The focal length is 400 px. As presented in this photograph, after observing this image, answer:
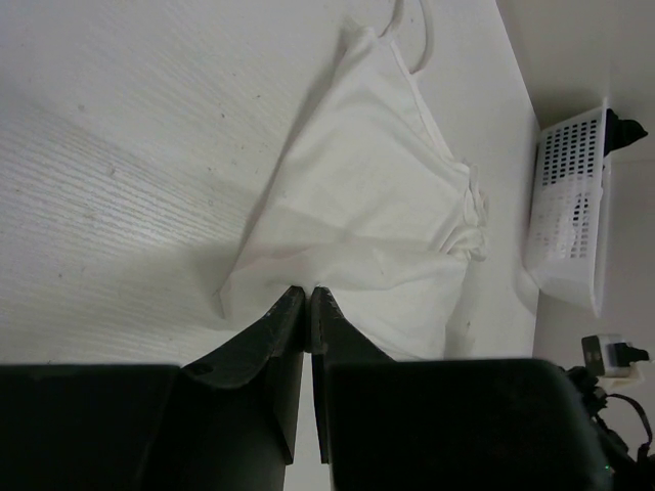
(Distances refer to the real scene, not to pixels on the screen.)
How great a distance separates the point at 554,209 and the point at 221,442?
2.445 ft

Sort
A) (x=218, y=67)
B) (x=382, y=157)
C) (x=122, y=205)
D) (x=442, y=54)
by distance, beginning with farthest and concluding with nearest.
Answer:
(x=442, y=54) > (x=382, y=157) > (x=218, y=67) > (x=122, y=205)

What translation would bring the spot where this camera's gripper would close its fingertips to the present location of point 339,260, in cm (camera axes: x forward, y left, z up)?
(12.7, -1.8, 1.0)

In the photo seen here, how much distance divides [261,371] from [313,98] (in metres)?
0.22

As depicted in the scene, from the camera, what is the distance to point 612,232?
2.683 ft

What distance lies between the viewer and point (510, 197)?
61.0cm

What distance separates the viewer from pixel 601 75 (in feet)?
2.09

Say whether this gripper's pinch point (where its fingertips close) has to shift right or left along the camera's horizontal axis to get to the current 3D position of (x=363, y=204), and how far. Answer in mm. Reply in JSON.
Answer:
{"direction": "right", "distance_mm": 38}

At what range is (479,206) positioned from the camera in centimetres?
49.1

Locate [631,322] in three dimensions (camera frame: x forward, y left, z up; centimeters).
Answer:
(74.7, -59.1, -13.5)

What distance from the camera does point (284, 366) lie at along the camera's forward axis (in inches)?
3.83

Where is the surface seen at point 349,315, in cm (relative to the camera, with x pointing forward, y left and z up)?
(29.0, -2.2, -4.7)

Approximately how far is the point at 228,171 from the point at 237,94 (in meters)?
0.04

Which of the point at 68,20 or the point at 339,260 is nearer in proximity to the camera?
the point at 68,20

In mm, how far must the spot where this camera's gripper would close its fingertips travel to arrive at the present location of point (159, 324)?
77

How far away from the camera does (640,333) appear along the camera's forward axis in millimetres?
734

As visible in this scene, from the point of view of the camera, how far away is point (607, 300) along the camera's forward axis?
0.78 metres

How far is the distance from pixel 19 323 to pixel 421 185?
1.050 ft

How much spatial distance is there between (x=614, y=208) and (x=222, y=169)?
918 millimetres

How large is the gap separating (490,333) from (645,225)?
1.628 ft

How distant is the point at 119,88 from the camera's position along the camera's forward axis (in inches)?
6.42

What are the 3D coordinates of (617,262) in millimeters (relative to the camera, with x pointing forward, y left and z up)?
(794, -599, -22)

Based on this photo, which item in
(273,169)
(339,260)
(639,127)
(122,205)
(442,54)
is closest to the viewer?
(122,205)

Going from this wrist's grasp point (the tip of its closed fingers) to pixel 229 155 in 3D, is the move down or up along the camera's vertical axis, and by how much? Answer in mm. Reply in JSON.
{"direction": "up", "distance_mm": 66}

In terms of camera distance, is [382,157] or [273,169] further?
[382,157]

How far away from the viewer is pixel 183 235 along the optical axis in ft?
0.62

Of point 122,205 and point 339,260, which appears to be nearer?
point 122,205
